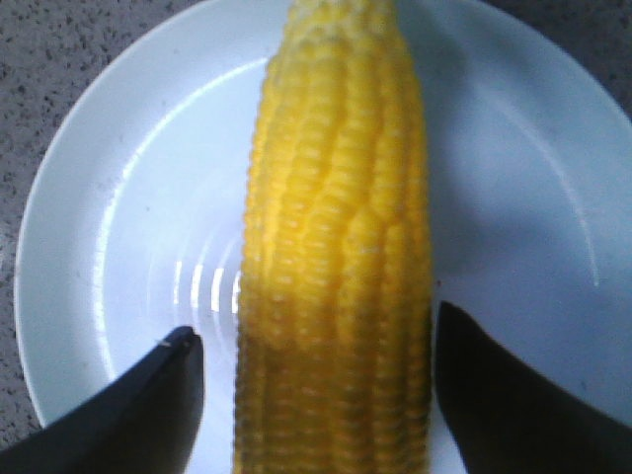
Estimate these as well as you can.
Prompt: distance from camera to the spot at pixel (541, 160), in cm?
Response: Depth: 13 centimetres.

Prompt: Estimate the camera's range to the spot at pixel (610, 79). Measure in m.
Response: Maybe 0.13 metres.

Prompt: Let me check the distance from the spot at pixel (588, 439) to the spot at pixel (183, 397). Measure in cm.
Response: The distance is about 7 centimetres.

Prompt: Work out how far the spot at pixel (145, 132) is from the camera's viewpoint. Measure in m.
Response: The camera is 0.15 metres from the spot at pixel (145, 132).

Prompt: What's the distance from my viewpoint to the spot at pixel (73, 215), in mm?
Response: Roughly 152 millimetres from the viewpoint.

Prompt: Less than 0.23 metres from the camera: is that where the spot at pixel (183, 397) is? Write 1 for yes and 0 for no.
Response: 1

